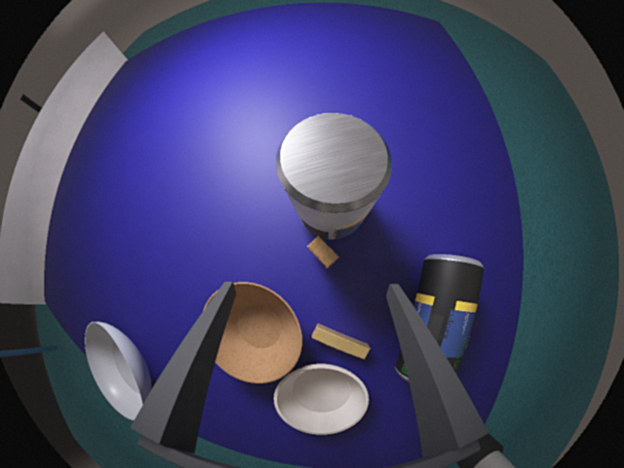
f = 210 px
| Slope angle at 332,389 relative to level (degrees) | 0 |
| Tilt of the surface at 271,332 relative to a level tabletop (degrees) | 0 |
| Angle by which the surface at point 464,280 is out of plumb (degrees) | 78 |
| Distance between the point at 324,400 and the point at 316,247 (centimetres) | 18.2 |
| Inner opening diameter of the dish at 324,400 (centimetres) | 9.2 |
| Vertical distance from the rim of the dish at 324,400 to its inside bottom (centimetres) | 2.6 |
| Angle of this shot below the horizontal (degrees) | 79 |
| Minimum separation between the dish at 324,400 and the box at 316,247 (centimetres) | 9.6 |
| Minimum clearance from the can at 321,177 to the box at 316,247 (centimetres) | 0.7 |
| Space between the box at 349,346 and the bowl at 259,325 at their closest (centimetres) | 1.6 |
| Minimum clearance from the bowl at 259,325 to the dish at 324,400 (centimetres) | 0.7 |
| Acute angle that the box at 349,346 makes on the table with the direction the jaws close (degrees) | 24 |
